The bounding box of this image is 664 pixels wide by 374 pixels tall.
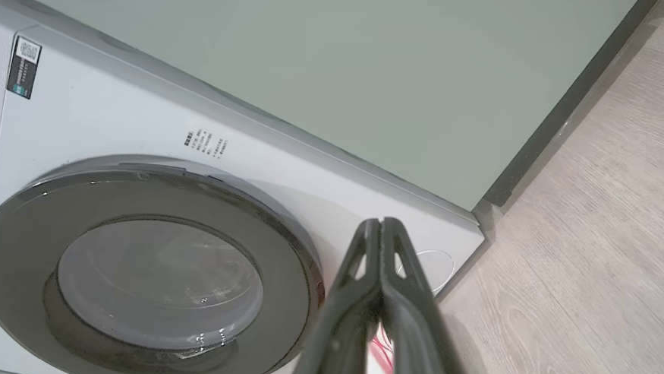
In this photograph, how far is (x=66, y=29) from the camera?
0.462 metres

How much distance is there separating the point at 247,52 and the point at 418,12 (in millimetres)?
224

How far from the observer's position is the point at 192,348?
734 mm

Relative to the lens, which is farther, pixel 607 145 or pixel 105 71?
pixel 607 145

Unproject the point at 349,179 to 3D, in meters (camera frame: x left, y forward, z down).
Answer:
(-0.028, 0.573, -0.010)

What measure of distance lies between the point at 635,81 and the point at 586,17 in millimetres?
147

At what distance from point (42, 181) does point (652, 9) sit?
0.943 metres

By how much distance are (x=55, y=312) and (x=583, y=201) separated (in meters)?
0.863

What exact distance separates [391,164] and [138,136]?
35.0cm

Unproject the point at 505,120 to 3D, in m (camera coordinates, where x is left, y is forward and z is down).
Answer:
(-0.275, 0.564, -0.106)

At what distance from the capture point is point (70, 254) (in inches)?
23.66

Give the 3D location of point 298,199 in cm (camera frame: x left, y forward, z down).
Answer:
(4.9, 57.9, 2.0)

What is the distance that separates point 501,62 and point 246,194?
0.412m

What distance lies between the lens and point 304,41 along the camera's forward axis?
485mm

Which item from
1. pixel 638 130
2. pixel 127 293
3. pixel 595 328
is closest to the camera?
pixel 595 328

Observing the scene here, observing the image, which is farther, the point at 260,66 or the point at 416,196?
the point at 416,196

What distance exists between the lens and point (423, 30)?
1.605 feet

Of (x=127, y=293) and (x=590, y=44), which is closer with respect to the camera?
(x=590, y=44)

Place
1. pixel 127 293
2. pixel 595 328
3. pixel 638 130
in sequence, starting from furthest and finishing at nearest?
pixel 127 293, pixel 638 130, pixel 595 328

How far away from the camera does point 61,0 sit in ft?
1.458

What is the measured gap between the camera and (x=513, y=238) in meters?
0.647

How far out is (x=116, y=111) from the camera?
49.5 centimetres

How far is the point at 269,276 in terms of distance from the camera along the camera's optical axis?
613mm
